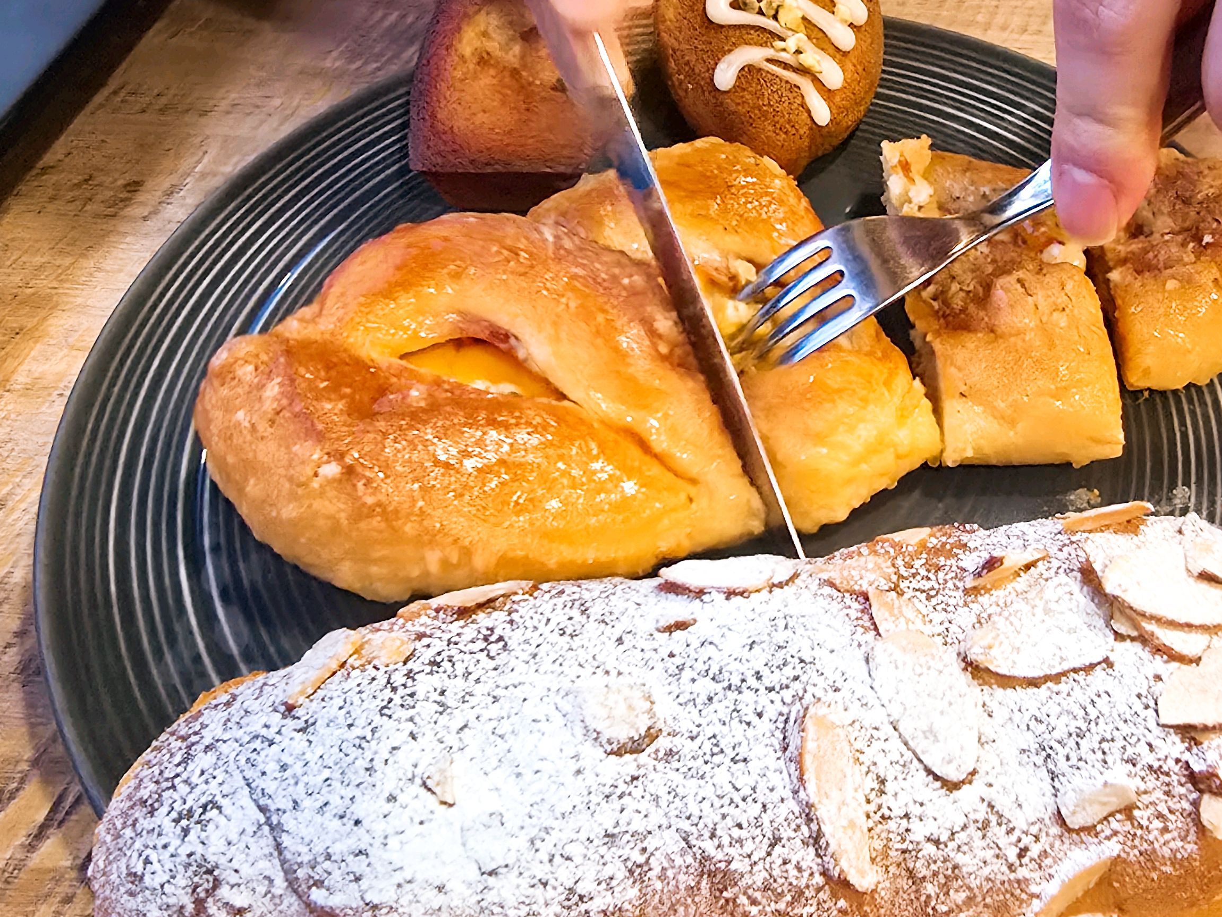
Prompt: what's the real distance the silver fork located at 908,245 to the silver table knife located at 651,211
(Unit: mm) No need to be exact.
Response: 54 millimetres.

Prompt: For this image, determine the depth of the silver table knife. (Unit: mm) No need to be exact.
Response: 300 millimetres.

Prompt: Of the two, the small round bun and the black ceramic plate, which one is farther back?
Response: The small round bun.

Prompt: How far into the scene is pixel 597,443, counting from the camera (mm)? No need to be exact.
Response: 291 millimetres.

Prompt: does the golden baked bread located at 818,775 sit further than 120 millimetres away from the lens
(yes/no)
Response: Yes.

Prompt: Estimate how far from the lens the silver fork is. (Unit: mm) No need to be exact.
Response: 319 millimetres.

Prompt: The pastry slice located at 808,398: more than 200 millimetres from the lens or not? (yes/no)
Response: Yes.

